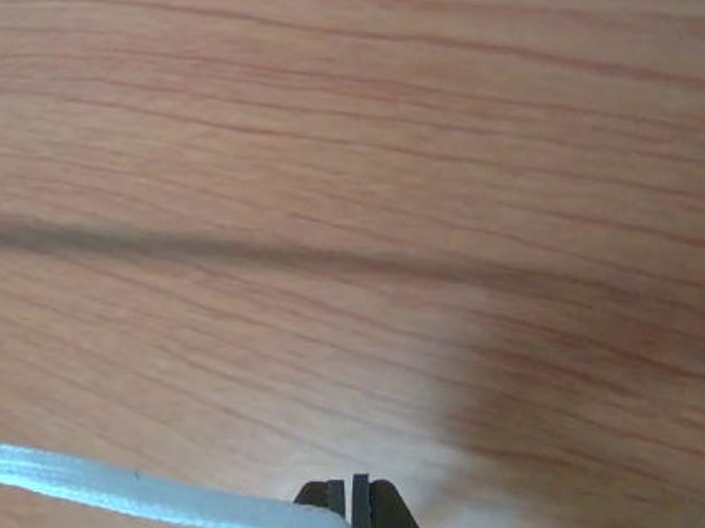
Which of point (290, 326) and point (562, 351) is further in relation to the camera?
point (290, 326)

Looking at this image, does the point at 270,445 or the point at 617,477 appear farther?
the point at 270,445

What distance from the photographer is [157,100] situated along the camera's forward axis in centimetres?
14.2

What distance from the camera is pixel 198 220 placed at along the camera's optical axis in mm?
138

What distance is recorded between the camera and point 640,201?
0.324ft

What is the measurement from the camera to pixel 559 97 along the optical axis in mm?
104

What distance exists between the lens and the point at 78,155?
0.506 ft

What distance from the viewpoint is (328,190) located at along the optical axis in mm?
123

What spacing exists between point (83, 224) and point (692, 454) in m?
0.134

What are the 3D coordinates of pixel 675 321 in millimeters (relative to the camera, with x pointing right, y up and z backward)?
(48, -9, -97)

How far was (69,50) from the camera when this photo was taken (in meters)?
0.155

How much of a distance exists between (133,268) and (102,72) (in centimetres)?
4.6

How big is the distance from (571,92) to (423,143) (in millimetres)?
25

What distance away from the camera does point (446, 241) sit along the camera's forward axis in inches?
4.44

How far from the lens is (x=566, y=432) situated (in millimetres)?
105

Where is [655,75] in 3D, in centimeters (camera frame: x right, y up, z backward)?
(4.5, 2.8, -9.7)

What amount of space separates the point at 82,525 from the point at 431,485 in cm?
9.5

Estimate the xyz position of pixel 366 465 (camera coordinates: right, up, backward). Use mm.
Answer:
(3, -38, -121)

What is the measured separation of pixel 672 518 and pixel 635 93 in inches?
2.54

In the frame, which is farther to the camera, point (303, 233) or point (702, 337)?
point (303, 233)
